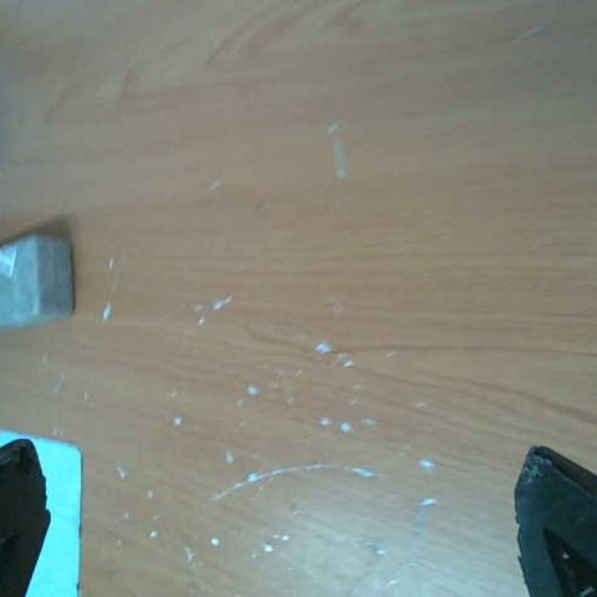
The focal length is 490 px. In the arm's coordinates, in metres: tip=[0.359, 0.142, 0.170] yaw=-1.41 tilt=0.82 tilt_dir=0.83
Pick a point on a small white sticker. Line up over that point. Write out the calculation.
Small white sticker: at (6, 255)
Spot straight below the gripper: (472, 400)
Offset right in the picture ~ -0.364 m
Offset up in the picture ~ 0.110 m
Picture right, in the arm's axes = (cos(yaw), sin(yaw)) = (cos(-1.41), sin(-1.41)) = (0.160, -0.987)
Picture up, in the arm's axes = (-sin(yaw), cos(yaw)) = (0.987, 0.160)
Move = offset right * picture right + offset up * picture up = -0.364 * (0.160, -0.987) + 0.110 * (0.987, 0.160) = (0.050, 0.377) m
Target = tip + move = (0.359, 0.142) + (0.050, 0.377) = (0.409, 0.519) m
Length of the move = sqrt(0.050**2 + 0.377**2) = 0.380 m
Lined up before the move (within 0.02 m)? 0.380 >= 0.02, so no
